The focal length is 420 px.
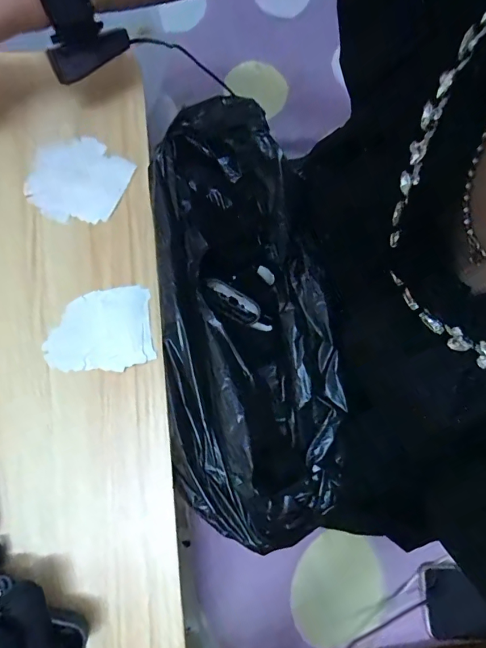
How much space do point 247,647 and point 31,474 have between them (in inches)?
12.34

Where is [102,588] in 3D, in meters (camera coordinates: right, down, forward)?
(-0.112, 0.211, 0.337)

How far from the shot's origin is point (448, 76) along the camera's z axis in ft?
0.69

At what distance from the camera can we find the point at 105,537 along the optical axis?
348 millimetres

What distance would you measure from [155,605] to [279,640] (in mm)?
217

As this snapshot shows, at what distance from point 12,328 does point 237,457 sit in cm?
24.2

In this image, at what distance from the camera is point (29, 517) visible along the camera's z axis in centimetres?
34.6

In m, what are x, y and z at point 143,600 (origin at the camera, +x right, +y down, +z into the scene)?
(-0.079, 0.220, 0.335)

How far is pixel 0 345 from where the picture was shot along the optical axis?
1.269ft

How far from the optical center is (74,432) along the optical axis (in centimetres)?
36.6

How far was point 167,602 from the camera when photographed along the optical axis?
13.16 inches

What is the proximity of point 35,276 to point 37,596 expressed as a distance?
0.27m

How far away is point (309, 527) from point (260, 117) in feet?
1.23

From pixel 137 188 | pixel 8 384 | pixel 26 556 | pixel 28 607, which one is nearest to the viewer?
pixel 28 607

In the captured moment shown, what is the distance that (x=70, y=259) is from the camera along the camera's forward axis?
40.6cm

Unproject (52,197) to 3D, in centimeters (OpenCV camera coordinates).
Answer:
(-18.3, -12.2, 40.4)

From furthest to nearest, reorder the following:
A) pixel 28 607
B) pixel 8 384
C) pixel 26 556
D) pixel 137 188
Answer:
pixel 137 188 → pixel 8 384 → pixel 26 556 → pixel 28 607

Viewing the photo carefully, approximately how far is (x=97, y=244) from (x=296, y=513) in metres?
0.31

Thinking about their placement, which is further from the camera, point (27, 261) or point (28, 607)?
point (27, 261)

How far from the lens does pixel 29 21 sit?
0.34m

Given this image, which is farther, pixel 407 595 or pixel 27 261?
pixel 407 595

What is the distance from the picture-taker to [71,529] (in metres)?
0.35

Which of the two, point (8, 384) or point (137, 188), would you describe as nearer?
point (8, 384)
